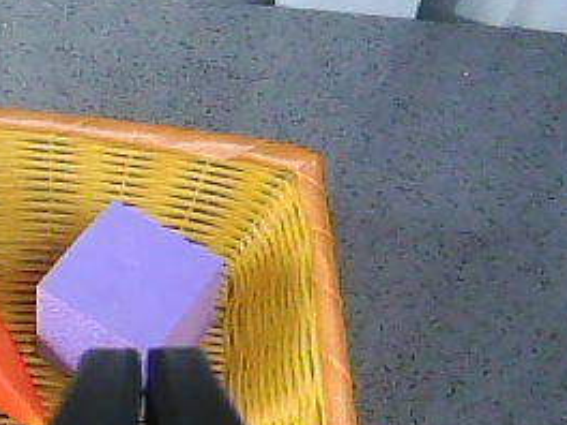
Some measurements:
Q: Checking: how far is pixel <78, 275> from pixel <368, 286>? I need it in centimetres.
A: 17.8 cm
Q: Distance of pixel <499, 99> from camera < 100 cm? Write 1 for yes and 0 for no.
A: 1
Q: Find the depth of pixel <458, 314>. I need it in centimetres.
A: 57.2 cm
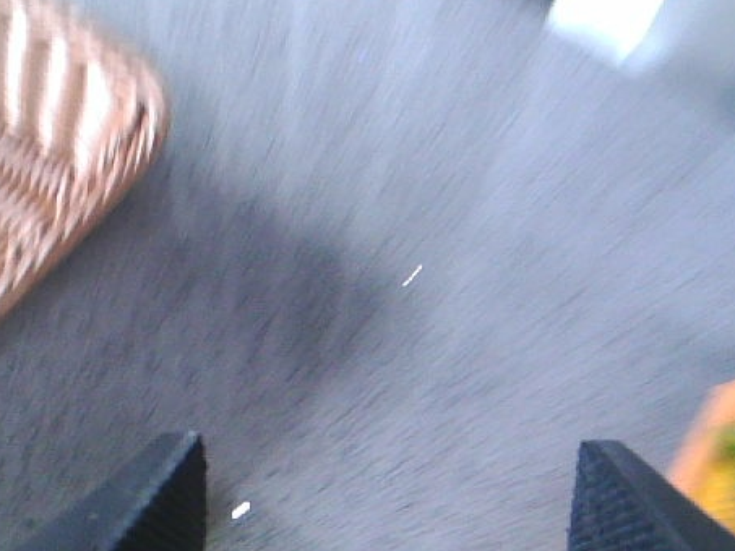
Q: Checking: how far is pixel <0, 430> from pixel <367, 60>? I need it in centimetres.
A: 26.3 cm
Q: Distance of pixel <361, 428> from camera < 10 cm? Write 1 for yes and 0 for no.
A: 0
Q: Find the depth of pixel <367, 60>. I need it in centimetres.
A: 44.8 cm
